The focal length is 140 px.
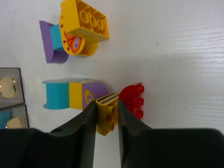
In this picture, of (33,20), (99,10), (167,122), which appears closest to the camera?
(167,122)

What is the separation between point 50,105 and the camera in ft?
0.530

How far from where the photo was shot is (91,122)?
0.335ft

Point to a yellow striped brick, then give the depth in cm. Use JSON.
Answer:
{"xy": [106, 113], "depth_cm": 13.0}

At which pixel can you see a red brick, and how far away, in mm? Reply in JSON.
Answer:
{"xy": [133, 99], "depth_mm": 148}

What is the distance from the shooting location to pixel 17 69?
28.7 centimetres

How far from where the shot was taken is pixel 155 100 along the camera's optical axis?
17.2 centimetres

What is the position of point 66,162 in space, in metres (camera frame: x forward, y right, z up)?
(0.057, -0.019, -0.032)

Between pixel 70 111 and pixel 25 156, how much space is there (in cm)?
21.7

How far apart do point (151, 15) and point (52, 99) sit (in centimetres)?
15.2

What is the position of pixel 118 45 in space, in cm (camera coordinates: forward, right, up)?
(18.5, 0.8, 5.2)

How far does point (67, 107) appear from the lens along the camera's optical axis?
167 mm

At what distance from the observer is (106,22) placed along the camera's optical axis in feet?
0.615

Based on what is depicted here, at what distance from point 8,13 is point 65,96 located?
26.1cm

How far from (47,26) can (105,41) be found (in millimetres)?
87

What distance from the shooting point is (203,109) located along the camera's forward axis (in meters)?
0.150

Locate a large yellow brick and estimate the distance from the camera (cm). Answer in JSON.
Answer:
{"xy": [82, 28], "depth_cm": 13.8}

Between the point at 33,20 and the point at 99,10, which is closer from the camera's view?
the point at 99,10

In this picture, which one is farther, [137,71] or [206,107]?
[137,71]

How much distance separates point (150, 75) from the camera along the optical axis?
171 millimetres
